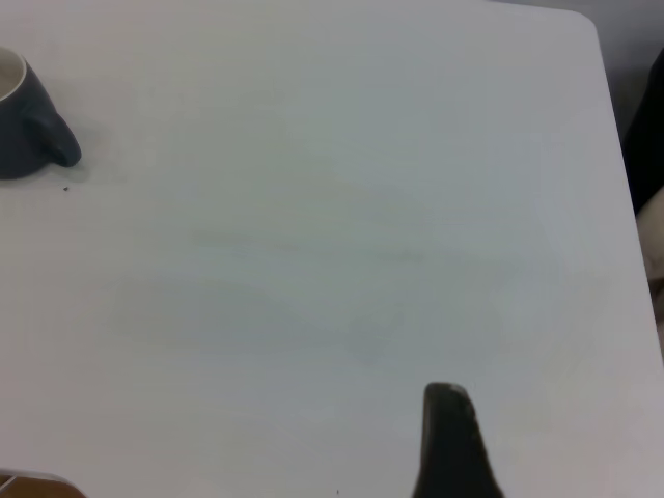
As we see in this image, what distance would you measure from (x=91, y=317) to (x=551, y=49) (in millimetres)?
541

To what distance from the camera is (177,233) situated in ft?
1.782

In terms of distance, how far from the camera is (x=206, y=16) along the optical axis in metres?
0.687

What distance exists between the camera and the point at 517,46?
2.259 feet

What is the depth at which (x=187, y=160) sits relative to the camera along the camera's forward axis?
58.4cm

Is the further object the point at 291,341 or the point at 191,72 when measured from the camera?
the point at 191,72

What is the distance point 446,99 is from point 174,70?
27.7cm

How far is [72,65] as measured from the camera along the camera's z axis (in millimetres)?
637

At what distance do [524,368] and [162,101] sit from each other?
1.362ft

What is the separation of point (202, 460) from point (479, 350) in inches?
8.92

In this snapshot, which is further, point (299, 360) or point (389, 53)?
point (389, 53)

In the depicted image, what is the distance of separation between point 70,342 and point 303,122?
29.2 centimetres

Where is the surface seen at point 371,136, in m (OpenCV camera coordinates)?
(0.044, -0.115, 0.612)

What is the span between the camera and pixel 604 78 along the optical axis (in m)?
0.669

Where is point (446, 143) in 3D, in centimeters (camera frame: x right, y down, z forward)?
(11.6, -10.7, 61.2)

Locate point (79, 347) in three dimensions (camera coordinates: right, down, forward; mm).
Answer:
(-189, 71, 486)

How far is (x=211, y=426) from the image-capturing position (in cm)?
46.0

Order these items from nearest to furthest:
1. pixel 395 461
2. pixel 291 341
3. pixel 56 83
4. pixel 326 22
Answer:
pixel 395 461, pixel 291 341, pixel 56 83, pixel 326 22

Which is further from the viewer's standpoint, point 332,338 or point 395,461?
point 332,338

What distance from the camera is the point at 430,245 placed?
551 millimetres

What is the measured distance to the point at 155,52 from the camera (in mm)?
654

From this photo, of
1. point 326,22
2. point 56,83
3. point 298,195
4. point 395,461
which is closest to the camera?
point 395,461

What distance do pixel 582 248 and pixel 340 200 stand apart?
0.710ft
